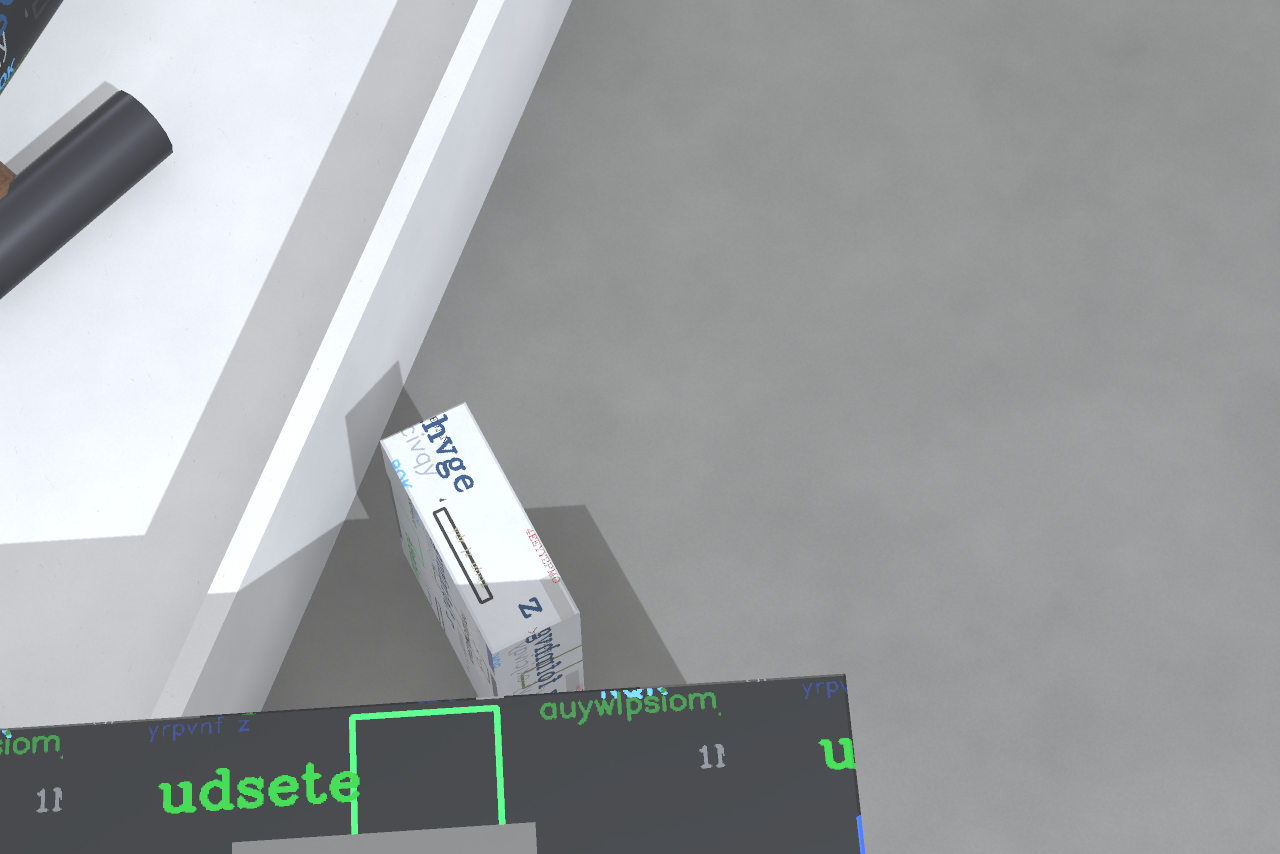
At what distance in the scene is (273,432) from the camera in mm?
817

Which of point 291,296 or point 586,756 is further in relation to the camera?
point 291,296

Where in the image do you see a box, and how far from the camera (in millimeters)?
[481, 560], 712 millimeters

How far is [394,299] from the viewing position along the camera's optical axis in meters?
0.784

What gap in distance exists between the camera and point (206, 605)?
71.4 centimetres

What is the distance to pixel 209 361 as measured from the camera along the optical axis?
2.719ft

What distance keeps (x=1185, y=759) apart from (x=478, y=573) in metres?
0.225

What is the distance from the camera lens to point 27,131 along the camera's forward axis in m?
0.867

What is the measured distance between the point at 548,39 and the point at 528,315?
0.103m

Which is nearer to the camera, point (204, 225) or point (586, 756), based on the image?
point (586, 756)

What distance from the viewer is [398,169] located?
86.0 cm

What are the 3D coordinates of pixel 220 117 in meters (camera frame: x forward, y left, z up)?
(0.869, 0.142, 0.104)

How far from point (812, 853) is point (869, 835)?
7.48 inches

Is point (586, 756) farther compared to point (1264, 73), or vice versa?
point (1264, 73)

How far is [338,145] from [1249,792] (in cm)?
36.2

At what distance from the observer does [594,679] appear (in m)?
0.784

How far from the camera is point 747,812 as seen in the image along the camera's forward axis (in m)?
0.581

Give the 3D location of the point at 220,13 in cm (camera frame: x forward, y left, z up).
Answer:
(88.8, 14.5, 14.3)
